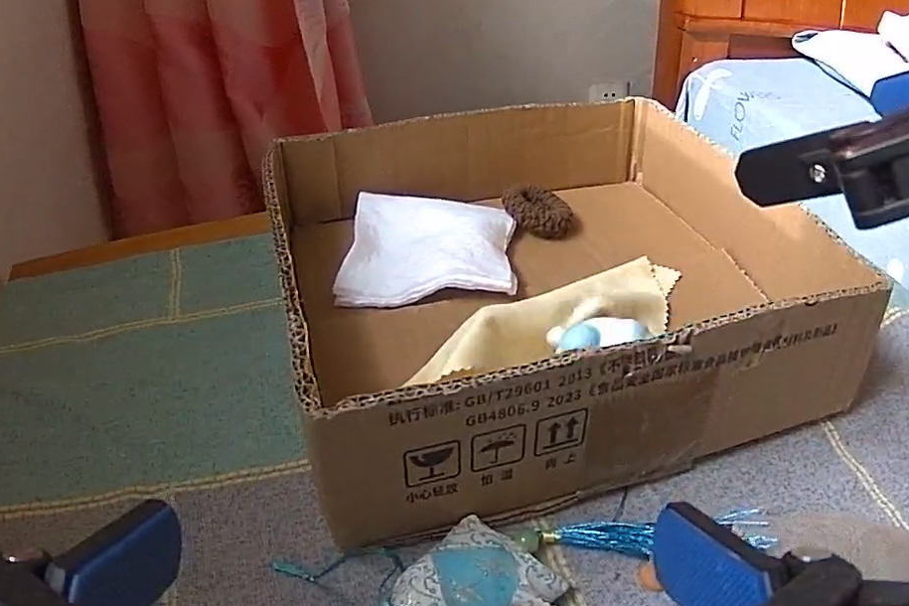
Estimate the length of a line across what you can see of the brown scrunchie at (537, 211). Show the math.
Real size ≈ 4.6 cm
Opposite edges: (504, 193), (574, 230)
Size in the image = √((574 − 504)² + (230 − 193)²) = 79 px
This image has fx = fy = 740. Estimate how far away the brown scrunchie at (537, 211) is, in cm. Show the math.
Depth = focal length × real size ÷ size in the image = 740 × 4.6 ÷ 79 = 43.1 cm
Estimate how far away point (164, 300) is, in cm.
41.4
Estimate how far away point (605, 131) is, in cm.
47.0
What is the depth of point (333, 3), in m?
0.91
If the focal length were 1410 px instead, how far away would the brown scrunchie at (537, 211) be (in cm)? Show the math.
Depth = focal length × real size ÷ size in the image = 1410 × 4.6 ÷ 79 = 82.1 cm
